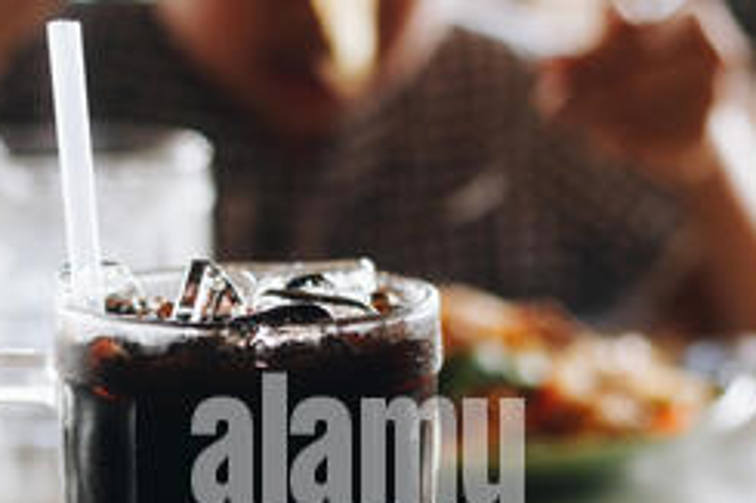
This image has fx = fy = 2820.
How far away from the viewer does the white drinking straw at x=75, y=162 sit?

Estimated at 68.5cm.

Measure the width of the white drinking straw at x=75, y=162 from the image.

About 0.8cm, judging by the image.

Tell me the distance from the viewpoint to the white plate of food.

108.5cm, roughly.

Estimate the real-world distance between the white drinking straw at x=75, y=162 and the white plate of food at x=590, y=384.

Around 43.2cm.

